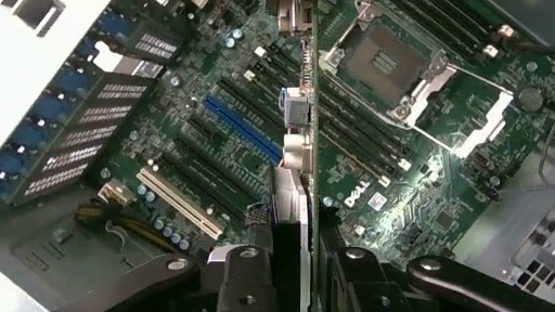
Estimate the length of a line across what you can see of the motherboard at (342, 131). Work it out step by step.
Real size ≈ 30.0 cm
Edge pixels: (182, 13), (469, 226)
Size in pixels = sqrt((469 - 182)^2 + (226 - 13)^2) = 357 px
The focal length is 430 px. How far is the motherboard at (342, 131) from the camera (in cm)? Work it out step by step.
Depth = focal length * real size / size in pixels = 430 * 30.0 / 357 = 36.1 cm
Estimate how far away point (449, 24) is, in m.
0.35
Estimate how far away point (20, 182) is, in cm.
26.1
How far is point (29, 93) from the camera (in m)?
0.22
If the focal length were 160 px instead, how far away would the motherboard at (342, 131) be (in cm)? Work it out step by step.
Depth = focal length * real size / size in pixels = 160 * 30.0 / 357 = 13.4 cm
